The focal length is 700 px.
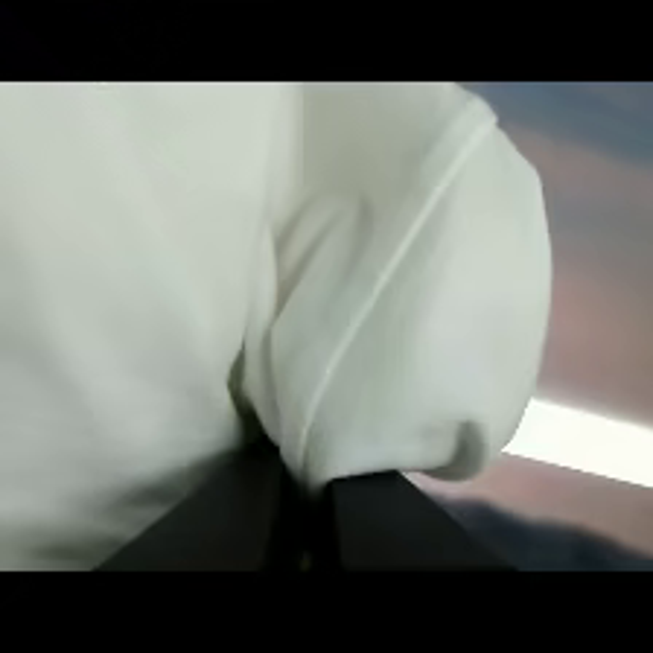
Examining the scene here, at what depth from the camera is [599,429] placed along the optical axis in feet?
0.640

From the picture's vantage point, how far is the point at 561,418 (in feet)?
0.637

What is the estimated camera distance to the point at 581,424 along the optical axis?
7.67 inches

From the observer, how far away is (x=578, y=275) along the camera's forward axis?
198mm

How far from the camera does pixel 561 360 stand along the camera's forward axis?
7.68 inches

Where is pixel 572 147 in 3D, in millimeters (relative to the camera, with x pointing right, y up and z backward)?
(77, 55, -201)

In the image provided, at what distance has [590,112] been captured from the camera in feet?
0.666

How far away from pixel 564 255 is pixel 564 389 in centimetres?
3.8

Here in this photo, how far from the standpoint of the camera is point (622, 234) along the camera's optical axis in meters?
0.200

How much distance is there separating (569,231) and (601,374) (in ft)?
0.135

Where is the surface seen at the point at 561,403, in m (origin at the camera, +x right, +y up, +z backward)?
(0.071, -0.018, -0.194)

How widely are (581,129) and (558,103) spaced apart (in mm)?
10

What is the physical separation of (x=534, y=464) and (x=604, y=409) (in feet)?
0.083

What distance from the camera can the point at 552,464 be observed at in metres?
0.194

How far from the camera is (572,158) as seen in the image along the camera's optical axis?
0.659 feet

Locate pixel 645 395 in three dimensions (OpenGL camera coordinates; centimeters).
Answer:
(9.5, -1.6, -19.5)
